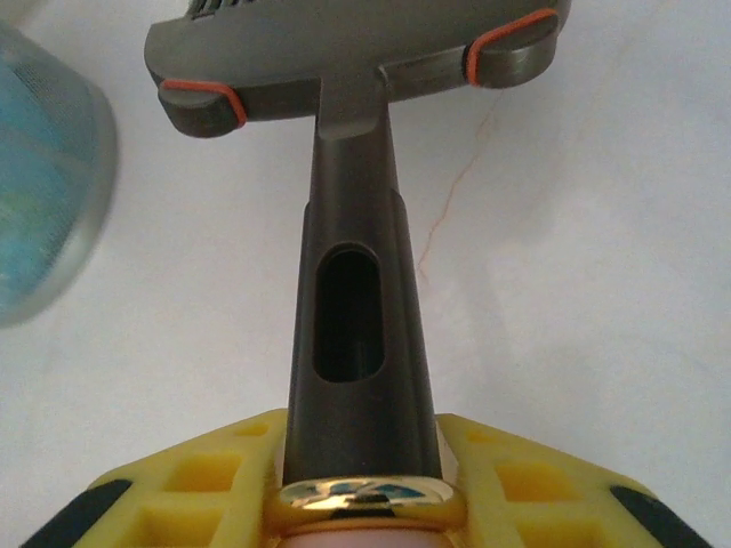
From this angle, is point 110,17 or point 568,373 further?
point 110,17

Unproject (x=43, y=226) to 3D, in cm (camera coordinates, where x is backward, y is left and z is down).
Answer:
(-27.6, 19.8, -3.0)

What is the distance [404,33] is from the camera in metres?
0.127

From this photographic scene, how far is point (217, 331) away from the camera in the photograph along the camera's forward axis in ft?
0.832

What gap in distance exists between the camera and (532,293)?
19.5 cm

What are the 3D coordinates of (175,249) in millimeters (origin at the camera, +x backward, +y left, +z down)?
(-279, 117, -15)

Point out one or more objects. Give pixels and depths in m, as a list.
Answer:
- grey brush (344, 58): 0.128 m

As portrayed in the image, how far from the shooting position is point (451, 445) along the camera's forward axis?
0.079m

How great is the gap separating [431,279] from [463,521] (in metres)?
0.156

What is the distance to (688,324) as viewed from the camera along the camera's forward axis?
0.171 meters

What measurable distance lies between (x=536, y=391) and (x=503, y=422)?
1.9 cm

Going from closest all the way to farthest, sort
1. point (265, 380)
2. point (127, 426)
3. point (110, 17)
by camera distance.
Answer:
point (265, 380) < point (127, 426) < point (110, 17)

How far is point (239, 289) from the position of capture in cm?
25.4

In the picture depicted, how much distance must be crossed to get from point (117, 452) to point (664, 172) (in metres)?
0.318

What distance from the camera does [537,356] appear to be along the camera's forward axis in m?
0.189

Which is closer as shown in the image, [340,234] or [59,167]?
[340,234]

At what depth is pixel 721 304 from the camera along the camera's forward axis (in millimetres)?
169
